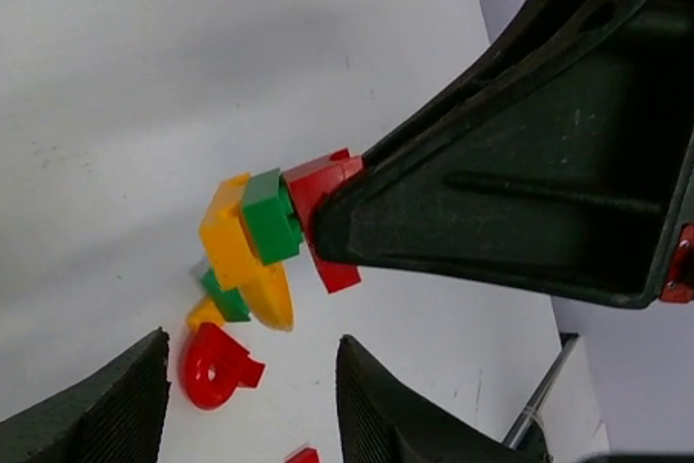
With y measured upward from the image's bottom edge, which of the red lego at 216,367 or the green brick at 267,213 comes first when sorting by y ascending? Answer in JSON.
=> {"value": "the red lego"}
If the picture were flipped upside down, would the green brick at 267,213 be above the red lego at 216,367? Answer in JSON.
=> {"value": "no"}
